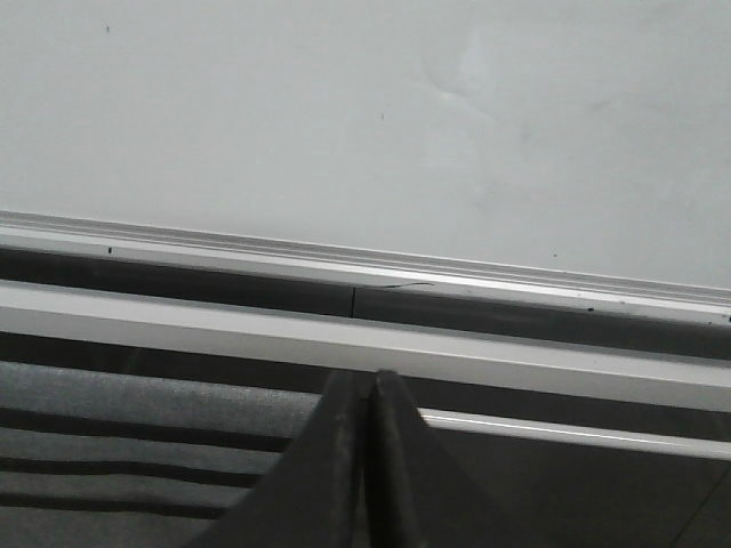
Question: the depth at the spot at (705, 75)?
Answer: 201 mm.

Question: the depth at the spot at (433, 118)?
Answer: 219 mm.

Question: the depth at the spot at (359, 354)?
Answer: 264 mm.

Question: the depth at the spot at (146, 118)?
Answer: 230 mm.

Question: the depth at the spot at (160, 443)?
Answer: 321 mm.

